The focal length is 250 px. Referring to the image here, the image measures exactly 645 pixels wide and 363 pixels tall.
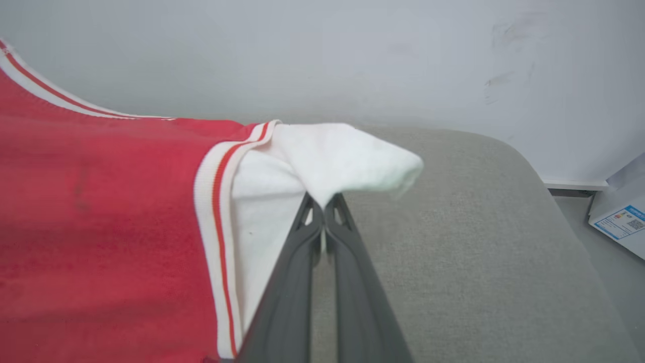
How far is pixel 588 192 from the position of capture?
2.423 feet

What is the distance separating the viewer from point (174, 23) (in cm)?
41.8

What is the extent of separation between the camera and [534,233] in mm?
287

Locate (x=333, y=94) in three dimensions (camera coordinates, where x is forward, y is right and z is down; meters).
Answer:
(0.513, 0.027, -0.176)

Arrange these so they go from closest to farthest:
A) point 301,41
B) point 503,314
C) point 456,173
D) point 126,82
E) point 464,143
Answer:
point 503,314, point 456,173, point 464,143, point 301,41, point 126,82

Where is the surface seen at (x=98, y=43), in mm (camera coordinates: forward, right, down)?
(443, -421, -257)

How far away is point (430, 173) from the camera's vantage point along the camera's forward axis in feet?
1.091

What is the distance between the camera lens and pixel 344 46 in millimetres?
439

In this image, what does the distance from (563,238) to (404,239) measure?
8.17 inches

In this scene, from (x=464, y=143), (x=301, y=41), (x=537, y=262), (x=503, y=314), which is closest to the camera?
(x=503, y=314)

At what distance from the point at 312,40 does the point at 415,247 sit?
38.1 cm

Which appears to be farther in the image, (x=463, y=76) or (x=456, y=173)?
(x=463, y=76)

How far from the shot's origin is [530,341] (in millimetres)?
214

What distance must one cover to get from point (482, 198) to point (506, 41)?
311 mm

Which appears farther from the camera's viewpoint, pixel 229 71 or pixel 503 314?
pixel 229 71

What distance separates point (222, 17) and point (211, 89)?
147mm

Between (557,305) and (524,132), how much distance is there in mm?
475

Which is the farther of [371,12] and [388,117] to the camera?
[388,117]

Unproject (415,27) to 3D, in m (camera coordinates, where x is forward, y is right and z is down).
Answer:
(0.410, 0.161, -0.256)

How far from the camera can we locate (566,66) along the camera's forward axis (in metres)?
0.444

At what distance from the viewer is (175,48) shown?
1.477ft

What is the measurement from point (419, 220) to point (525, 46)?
404 millimetres

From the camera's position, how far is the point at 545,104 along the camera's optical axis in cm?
50.9
